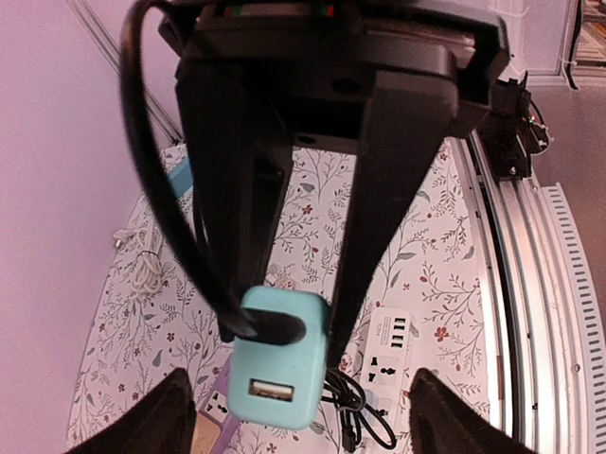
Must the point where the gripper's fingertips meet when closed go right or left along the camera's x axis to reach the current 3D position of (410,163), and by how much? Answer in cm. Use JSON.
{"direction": "right", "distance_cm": 2.5}

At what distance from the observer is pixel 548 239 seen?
0.368 metres

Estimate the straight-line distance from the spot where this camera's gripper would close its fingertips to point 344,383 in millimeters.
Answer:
171

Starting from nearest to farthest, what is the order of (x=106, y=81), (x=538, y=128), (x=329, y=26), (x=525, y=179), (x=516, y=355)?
(x=329, y=26)
(x=516, y=355)
(x=525, y=179)
(x=538, y=128)
(x=106, y=81)

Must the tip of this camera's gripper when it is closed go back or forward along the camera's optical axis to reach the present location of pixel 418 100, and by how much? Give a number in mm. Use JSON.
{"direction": "back", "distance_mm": 27}

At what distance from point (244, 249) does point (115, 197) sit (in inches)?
27.97

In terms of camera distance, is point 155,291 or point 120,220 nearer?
point 155,291

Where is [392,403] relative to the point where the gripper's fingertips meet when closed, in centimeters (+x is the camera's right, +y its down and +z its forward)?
(10.3, 15.1, 22.1)

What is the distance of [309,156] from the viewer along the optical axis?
610 mm

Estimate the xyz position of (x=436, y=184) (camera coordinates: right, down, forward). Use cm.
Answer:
(21.9, -6.0, 48.5)

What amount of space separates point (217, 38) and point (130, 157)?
761mm

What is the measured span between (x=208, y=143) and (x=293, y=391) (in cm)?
6.8

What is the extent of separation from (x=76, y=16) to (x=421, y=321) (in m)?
0.907

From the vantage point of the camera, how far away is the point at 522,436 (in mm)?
258

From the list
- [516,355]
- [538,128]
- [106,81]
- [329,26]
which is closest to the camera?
[329,26]

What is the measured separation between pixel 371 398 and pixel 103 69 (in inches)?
33.11

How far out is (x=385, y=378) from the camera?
33.0 centimetres

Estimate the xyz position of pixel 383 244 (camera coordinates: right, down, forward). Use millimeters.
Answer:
(20, 5, 77)

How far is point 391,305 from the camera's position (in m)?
0.406

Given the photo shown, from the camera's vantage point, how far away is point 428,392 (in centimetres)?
7.8

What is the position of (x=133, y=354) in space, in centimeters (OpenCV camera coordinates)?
(-29.6, 23.3, 48.8)

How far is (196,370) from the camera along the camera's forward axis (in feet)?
1.438

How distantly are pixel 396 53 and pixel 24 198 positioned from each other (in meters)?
0.641

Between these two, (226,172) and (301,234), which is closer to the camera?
(226,172)

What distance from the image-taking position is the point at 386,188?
7.3 cm

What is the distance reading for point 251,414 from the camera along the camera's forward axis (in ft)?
0.255

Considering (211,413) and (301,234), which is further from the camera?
(301,234)
